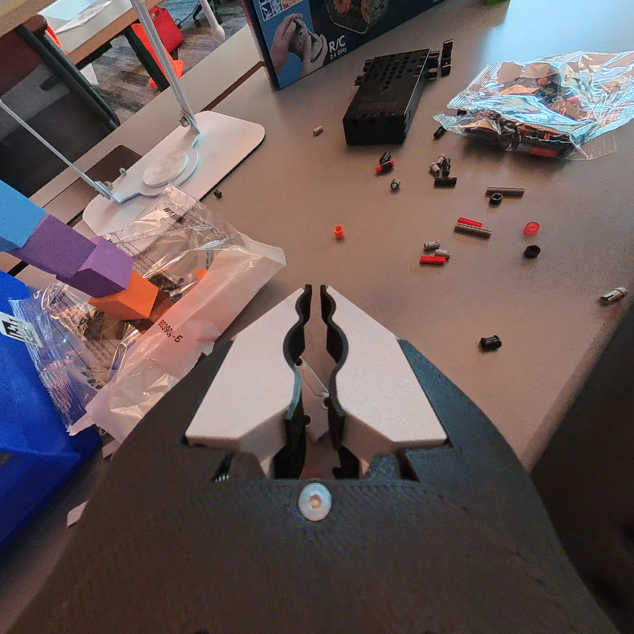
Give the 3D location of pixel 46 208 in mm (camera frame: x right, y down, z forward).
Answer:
(-397, -159, 391)

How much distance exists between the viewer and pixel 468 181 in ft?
0.68

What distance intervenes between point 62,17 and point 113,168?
2040mm

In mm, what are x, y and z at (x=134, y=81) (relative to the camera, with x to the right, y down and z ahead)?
(-1950, -2527, 2849)

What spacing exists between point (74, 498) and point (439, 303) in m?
0.27

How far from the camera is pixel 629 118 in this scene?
0.18 metres

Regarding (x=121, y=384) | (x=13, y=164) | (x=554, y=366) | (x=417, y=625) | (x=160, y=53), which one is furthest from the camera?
(x=13, y=164)

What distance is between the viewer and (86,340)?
0.631 feet

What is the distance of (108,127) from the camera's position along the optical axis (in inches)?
41.46

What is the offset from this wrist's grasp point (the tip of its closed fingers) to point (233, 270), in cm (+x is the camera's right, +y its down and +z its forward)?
(-5.7, -1.6, 3.2)

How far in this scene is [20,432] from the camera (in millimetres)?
145

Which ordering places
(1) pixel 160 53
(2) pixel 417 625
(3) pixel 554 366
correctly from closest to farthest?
(2) pixel 417 625, (3) pixel 554 366, (1) pixel 160 53

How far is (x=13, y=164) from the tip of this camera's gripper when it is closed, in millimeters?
1448

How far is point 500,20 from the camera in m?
0.29

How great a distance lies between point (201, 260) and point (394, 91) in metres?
0.23

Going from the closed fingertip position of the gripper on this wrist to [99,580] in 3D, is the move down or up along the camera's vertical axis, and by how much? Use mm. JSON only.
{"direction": "down", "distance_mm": 55}

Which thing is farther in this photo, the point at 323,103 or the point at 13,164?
the point at 13,164

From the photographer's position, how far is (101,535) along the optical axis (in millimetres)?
48

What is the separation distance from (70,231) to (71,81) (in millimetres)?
1328

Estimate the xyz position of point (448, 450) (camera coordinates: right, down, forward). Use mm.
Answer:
(30, 31, 62)

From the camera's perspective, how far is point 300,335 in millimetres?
104

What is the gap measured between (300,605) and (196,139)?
0.44 meters

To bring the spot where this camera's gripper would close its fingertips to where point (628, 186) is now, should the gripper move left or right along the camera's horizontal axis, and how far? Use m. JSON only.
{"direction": "right", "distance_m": 0.201}

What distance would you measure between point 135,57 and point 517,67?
4.74 metres

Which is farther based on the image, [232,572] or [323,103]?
[323,103]

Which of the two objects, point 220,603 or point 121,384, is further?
point 121,384

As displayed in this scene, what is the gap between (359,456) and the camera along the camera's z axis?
0.07m
